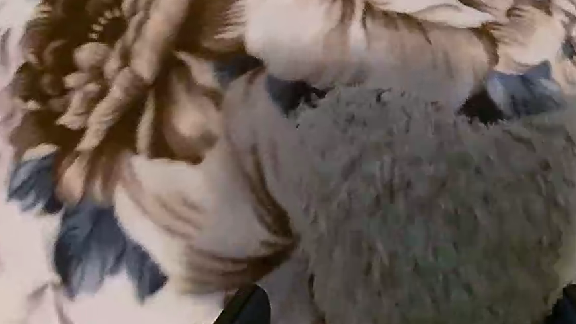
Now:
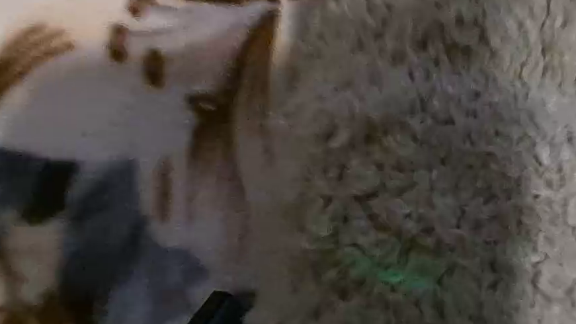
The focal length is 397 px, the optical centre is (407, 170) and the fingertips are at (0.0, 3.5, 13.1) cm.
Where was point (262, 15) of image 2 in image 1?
[304, 258]
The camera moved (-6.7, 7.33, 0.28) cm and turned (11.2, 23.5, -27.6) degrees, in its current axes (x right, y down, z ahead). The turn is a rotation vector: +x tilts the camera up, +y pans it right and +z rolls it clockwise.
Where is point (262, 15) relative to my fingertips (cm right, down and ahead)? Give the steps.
Match in image 1: (304, 258)
Lens distortion: noticeable, but triangulation still works here
Without the rotation = (304, 258) rotated by (-11.2, -23.5, 27.6) degrees = (24, 251)
Parallax in x = 24 − 262 = -238 px
Pixels from centre = 24 − 407 = -383 px
Depth = (focal length × move right − pixels from centre × move ahead) ÷ parallax = (397 × (-6.7) − (-383) × 0.28) ÷ (-238) = (-2659.9 − (-107.24)) ÷ (-238) = -2552.66 ÷ (-238) = 10.7 cm
Right of the camera ≈ -4.3 cm
Down from the camera ≈ -4.7 cm
From the fingertips = (right, down, depth) − fingertips = (-4.3, -4.7, 10.7) − (0.0, 3.5, 13.1) = (-4.3, -8.2, -2.4) cm
Would the fingertips close on that exact spot? no
